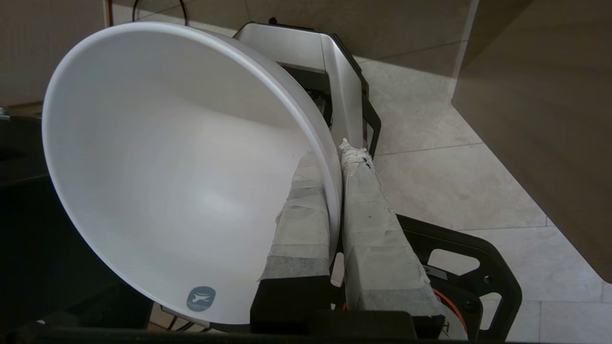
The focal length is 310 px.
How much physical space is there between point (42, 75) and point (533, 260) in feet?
6.171

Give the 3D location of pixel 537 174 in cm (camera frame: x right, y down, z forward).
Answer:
(28.5, 0.1, 37.9)

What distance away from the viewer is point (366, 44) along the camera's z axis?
1.023 metres

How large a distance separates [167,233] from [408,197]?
1.121m

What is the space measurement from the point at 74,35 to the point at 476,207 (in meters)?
1.588

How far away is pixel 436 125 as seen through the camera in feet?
3.481

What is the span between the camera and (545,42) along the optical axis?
428 millimetres

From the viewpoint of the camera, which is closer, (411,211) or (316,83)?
(316,83)

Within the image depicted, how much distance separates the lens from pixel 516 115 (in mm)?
477

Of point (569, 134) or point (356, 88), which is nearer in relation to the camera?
point (569, 134)

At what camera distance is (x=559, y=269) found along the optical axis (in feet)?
3.754

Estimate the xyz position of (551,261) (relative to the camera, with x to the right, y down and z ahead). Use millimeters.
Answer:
(907, 330, 1141)

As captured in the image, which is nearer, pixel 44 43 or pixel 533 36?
pixel 533 36

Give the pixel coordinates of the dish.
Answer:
[181,172]

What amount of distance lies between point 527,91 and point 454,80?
589 millimetres

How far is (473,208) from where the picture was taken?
113.7 cm

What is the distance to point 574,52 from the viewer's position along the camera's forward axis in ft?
1.160

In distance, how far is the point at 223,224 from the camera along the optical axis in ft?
0.563
